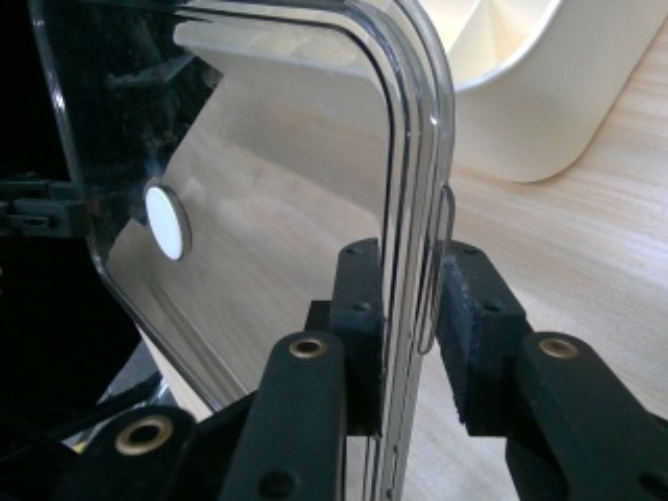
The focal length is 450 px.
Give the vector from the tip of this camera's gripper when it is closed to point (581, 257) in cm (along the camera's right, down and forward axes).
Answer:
(7.8, -0.6, 5.7)

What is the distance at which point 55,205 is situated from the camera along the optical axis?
0.311m

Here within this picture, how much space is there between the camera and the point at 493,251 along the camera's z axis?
0.193 m

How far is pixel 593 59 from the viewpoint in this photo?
15.4cm

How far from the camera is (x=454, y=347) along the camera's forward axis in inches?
3.45

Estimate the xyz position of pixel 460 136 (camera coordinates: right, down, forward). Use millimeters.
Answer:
(49, -44, 172)

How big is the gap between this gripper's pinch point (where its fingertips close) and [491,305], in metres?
0.034

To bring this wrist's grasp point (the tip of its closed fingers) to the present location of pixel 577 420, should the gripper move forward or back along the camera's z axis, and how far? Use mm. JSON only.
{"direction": "back", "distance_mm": 56}

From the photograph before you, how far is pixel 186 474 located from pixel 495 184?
18.3cm

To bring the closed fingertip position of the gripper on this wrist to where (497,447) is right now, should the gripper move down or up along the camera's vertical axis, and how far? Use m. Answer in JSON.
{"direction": "down", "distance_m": 0.064}

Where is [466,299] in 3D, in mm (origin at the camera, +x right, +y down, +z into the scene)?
(25, 9, 82)

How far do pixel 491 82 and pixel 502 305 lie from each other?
0.269 ft

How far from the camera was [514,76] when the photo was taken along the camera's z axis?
13.2 centimetres

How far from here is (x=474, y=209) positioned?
0.207m

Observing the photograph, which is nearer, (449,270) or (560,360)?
(560,360)

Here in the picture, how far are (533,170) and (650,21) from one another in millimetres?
75

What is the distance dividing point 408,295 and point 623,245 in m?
0.108

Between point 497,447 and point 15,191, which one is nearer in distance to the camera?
point 497,447

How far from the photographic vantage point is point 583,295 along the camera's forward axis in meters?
0.163

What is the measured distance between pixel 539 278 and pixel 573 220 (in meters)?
0.027

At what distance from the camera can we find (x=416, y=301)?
102 mm

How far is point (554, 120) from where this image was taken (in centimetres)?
15.7

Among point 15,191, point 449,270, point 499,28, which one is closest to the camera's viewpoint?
point 449,270

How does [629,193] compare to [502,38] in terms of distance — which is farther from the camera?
[502,38]

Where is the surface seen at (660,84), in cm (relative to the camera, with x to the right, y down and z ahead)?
(13.2, -6.7, 17.2)

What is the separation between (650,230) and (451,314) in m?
0.114

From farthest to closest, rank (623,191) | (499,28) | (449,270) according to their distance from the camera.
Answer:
(499,28) > (623,191) > (449,270)
